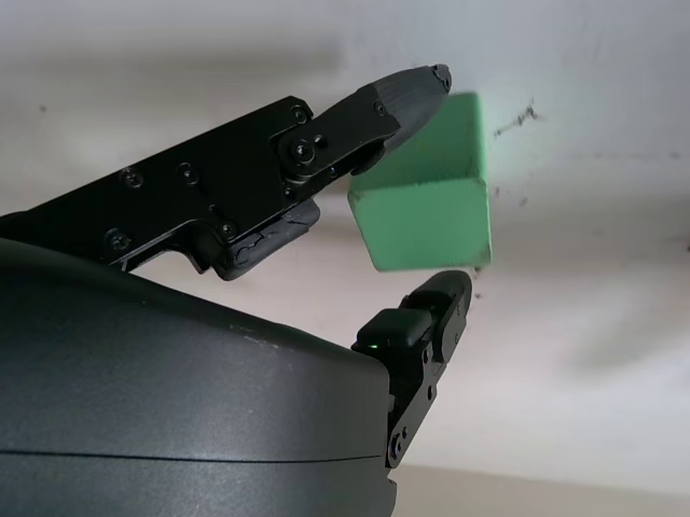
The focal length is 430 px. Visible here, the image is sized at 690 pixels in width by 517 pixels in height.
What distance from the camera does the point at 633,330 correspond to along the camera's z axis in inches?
10.80

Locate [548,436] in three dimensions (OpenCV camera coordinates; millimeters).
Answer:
(215, 197, 466)

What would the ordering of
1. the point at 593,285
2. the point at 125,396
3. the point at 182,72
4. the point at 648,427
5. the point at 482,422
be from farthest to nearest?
the point at 482,422
the point at 648,427
the point at 593,285
the point at 182,72
the point at 125,396

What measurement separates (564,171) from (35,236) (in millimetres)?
187

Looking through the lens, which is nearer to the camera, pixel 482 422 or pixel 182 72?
pixel 182 72

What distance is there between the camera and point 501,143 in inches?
6.92

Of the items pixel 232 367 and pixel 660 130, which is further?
pixel 660 130

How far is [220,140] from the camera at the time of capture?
0.084m

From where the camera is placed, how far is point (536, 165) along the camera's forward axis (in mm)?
182

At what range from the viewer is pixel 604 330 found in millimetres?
279

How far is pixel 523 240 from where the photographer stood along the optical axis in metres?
0.222

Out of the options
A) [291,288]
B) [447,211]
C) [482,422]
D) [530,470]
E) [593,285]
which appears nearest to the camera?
[447,211]

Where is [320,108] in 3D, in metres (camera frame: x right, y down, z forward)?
(-0.014, -0.063, 0.175)

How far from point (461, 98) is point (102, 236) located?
5.06 inches

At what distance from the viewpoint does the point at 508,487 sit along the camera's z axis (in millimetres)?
667

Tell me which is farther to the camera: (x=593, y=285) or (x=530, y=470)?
(x=530, y=470)

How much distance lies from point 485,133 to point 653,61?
0.059 m

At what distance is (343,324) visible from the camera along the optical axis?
32.5 cm

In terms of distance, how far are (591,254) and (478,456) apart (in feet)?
1.469

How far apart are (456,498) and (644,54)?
27.89 inches

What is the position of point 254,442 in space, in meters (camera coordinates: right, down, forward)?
(-0.016, 0.029, 0.068)

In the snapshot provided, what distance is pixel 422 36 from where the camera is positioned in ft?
0.479

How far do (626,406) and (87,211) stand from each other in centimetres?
43.7
